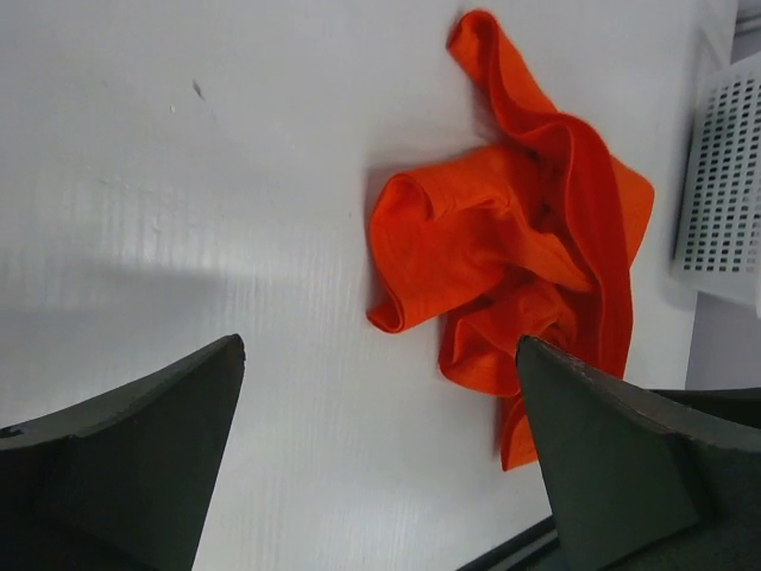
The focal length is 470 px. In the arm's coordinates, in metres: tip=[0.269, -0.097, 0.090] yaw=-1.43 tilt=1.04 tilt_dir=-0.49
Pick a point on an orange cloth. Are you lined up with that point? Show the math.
Orange cloth: at (514, 238)
Spot straight below the gripper: (256, 318)
Gap right in the picture ~ 0.156 m
Gap up in the picture ~ 0.034 m
Picture right, in the arm's axes = (cos(yaw), sin(yaw)) = (cos(-1.43), sin(-1.43)) = (0.140, -0.990)
Picture up, in the arm's axes = (-sin(yaw), cos(yaw)) = (0.990, 0.140)
Move = gap right * picture right + gap up * picture up = 0.156 * (0.140, -0.990) + 0.034 * (0.990, 0.140) = (0.056, -0.150) m
Goal = tip + move = (0.269, -0.097) + (0.056, -0.150) = (0.325, -0.247) m
Length of the move = sqrt(0.056**2 + (-0.150)**2) = 0.160 m
Lined up (within 0.02 m)? 0.160 >= 0.02, so no
